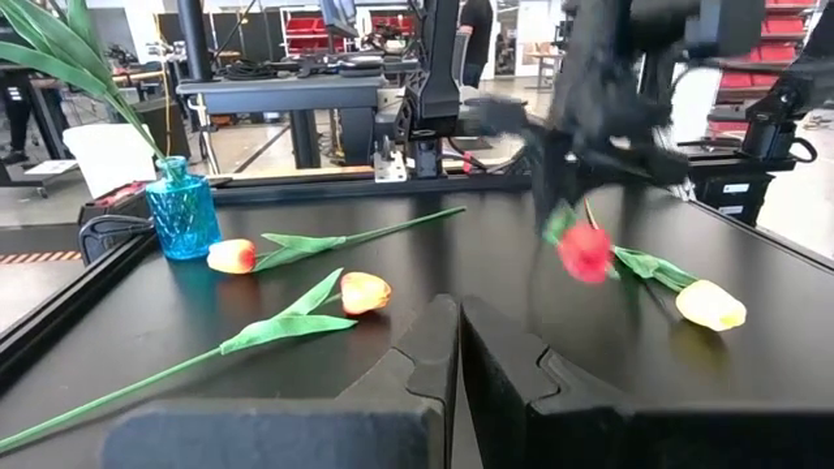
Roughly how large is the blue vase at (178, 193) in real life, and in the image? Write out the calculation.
Physical span ≈ 11.1 cm
Edge pixels: (168, 157), (196, 256)
Span in the image = √((196 − 168)² + (256 − 157)²) = 103 px
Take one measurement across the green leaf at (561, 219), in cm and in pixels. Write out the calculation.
Physical span ≈ 3.5 cm
Edge pixels: (544, 239), (572, 208)
Span in the image = √((572 − 544)² + (239 − 208)²) = 42 px
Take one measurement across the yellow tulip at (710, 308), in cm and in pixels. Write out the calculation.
Physical span ≈ 3.2 cm
Edge pixels: (700, 324), (723, 290)
Span in the image = √((723 − 700)² + (324 − 290)²) = 41 px
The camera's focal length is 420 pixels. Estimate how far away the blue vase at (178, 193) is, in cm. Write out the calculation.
Distance = focal length × physical span ÷ span in the image = 420 × 11.1 ÷ 103 = 45.3 cm
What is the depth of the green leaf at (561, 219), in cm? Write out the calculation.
Distance = focal length × physical span ÷ span in the image = 420 × 3.5 ÷ 42 = 35.0 cm
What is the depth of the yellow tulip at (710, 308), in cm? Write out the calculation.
Distance = focal length × physical span ÷ span in the image = 420 × 3.2 ÷ 41 = 32.8 cm
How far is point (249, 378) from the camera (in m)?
0.298
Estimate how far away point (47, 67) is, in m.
0.354
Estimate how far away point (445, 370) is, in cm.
6.5
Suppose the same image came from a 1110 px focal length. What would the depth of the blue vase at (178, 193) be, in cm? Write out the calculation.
Distance = focal length × physical span ÷ span in the image = 1110 × 11.1 ÷ 103 = 119.6 cm
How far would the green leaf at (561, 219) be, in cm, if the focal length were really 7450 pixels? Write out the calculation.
Distance = focal length × physical span ÷ span in the image = 7450 × 3.5 ÷ 42 = 620.8 cm
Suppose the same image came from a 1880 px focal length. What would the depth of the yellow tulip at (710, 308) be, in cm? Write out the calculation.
Distance = focal length × physical span ÷ span in the image = 1880 × 3.2 ÷ 41 = 146.7 cm
